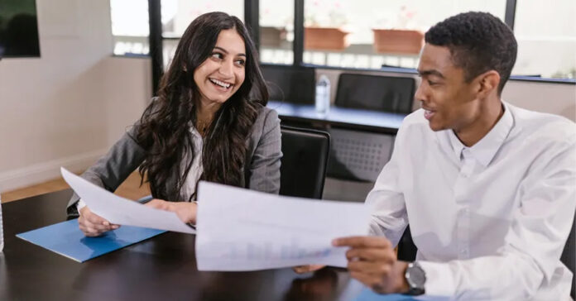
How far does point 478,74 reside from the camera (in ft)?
3.30

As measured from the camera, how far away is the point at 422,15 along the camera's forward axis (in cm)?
393

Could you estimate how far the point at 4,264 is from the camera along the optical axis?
101cm

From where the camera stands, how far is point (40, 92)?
3.85m

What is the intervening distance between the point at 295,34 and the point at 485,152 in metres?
3.01

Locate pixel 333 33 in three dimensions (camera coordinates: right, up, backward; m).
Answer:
(0.36, 0.94, -4.17)

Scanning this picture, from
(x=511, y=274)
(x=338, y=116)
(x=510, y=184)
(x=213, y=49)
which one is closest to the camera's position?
(x=511, y=274)

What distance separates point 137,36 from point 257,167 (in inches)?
132

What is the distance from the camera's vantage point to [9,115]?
144 inches

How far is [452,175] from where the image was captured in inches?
45.2

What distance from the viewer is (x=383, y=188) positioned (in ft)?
4.18

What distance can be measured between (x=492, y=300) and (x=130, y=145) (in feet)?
3.51

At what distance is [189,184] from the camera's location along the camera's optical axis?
154cm

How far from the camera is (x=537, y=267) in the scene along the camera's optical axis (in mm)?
920

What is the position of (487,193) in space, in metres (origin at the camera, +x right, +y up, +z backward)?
(0.43, -0.09, -1.11)

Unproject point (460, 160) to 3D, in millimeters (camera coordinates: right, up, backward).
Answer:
(378, -21, -1133)

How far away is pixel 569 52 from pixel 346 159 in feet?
5.06

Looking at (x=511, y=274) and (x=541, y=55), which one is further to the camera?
(x=541, y=55)

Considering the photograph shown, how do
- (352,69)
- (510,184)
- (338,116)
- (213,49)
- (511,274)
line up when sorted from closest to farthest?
(511,274), (510,184), (213,49), (338,116), (352,69)

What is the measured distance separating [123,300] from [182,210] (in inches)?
15.3

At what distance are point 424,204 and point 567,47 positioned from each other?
2604mm

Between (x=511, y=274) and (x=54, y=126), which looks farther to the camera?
(x=54, y=126)
